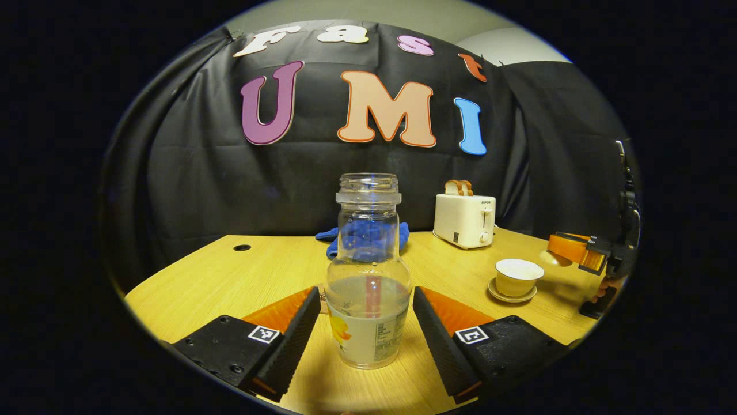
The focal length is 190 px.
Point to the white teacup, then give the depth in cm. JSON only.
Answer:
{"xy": [517, 275], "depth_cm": 18.2}

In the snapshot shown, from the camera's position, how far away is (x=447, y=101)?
1.807ft

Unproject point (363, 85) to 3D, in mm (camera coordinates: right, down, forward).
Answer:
(-16, -488, 487)

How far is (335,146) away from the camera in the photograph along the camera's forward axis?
0.521 meters

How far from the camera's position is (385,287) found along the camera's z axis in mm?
98

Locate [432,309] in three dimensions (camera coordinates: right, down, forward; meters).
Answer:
(0.044, 0.076, 0.105)

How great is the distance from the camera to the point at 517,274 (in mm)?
185

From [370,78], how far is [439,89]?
28.0 cm

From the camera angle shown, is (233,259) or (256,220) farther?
(256,220)

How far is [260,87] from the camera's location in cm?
41.4

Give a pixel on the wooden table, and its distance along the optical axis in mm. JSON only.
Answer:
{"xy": [230, 276], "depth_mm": 268}

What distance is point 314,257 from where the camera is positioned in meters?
0.411

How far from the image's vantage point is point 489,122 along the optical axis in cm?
58.8

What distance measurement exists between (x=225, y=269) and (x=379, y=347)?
0.372 m

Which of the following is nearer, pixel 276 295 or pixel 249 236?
pixel 276 295

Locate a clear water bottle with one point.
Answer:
[368,276]

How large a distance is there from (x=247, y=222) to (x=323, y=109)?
48.6 cm

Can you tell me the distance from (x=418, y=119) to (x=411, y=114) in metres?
0.028

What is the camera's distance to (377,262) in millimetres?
101

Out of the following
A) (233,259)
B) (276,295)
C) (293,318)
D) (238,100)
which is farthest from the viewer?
(238,100)
